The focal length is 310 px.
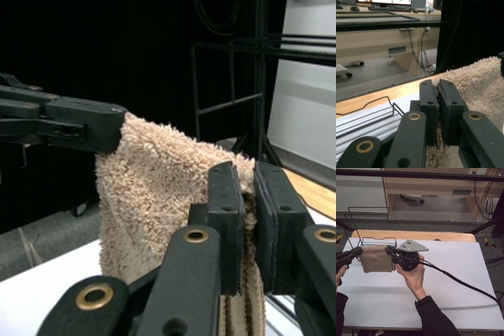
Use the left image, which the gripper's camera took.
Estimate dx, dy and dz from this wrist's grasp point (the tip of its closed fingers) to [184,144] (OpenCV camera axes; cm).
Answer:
(-1.8, -1.9, 5.4)

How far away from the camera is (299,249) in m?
0.068

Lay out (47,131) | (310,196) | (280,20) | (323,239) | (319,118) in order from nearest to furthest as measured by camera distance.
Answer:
1. (323,239)
2. (47,131)
3. (310,196)
4. (280,20)
5. (319,118)

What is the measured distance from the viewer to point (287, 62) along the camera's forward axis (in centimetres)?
154.1

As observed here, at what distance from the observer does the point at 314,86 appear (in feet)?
4.745

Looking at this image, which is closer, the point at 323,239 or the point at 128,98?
the point at 323,239

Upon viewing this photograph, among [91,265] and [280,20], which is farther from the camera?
[280,20]

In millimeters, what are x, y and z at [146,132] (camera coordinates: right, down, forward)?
(-11, -20, 174)

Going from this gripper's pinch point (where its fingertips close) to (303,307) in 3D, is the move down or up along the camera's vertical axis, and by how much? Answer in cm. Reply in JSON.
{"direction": "down", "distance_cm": 2.7}

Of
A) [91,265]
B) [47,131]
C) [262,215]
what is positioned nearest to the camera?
[262,215]

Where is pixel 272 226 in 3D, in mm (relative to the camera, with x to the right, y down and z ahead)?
(27, 15, 75)

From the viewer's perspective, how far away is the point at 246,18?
129.6 cm

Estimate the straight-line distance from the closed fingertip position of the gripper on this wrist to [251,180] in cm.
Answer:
0.6

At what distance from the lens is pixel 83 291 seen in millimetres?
59

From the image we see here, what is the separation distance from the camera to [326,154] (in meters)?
1.506

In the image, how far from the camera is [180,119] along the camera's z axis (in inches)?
59.76

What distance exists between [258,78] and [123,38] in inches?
23.93

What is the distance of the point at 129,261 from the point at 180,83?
4.378 ft

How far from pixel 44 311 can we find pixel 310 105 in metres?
1.518

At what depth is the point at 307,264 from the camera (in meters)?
0.062

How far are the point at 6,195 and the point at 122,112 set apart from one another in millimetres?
1407

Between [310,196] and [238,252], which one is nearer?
[238,252]

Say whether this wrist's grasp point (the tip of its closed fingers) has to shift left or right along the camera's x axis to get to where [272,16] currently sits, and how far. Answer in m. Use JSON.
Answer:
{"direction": "right", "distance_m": 0.433}

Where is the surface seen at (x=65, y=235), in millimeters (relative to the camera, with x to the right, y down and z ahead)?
(-472, 318, 1521)

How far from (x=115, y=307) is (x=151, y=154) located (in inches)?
4.57

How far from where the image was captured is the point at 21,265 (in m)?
1.390

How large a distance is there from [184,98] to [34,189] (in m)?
0.791
